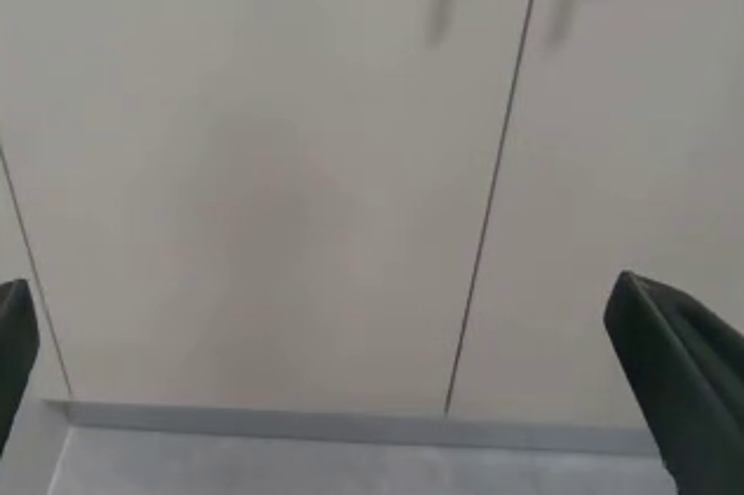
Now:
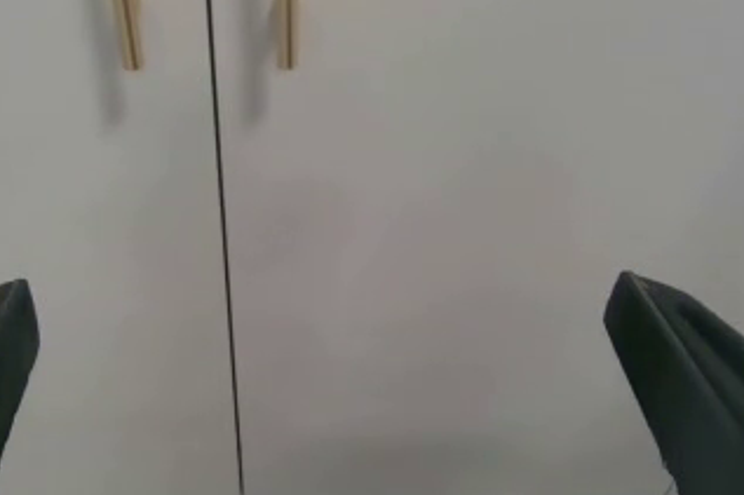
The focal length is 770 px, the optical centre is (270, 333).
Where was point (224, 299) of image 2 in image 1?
[493, 211]
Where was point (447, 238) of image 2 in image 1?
[694, 166]
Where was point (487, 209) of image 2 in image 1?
[733, 142]
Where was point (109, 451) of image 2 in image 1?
[352, 351]
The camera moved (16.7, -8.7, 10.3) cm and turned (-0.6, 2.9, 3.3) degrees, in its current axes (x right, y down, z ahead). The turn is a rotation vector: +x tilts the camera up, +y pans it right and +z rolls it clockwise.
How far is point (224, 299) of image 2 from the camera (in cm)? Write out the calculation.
Same point in image 1: (493, 211)
Lens distortion: small
Without the rotation = (493, 211) rotated by (0.6, -2.9, -3.3) degrees = (444, 193)
Parallax in x = 444 − 224 = 220 px
Pixels from centre = 444 − 270 = 174 px
Depth = (focal length × move right − pixels from centre × move ahead) ÷ parallax = (770 × 16.7 − 174 × 10.3) ÷ 220 = (12859 − 1792.2) ÷ 220 = 11066.8 ÷ 220 = 50.3 cm
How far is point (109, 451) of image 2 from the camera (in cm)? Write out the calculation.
Same point in image 1: (352, 351)
Lens distortion: small
Without the rotation = (352, 351) rotated by (0.6, -2.9, -3.3) degrees = (313, 339)
Parallax in x = 313 − 109 = 204 px
Pixels from centre = 313 − 270 = 43 px
Depth = (focal length × move right − pixels from centre × move ahead) ÷ parallax = (770 × 16.7 − 43 × 10.3) ÷ 204 = (12859 − 442.9) ÷ 204 = 12416.1 ÷ 204 = 60.9 cm
